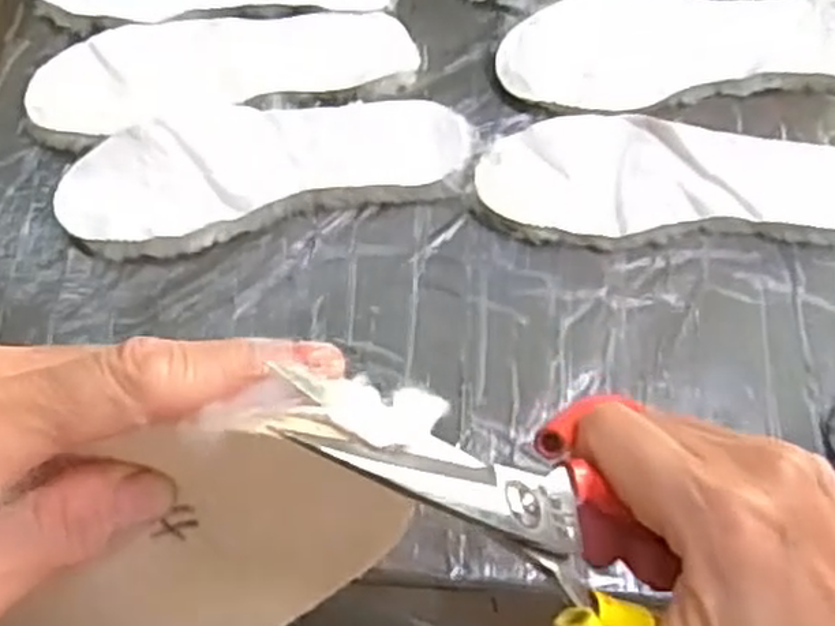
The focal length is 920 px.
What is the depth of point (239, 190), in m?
0.593
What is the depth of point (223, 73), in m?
0.625
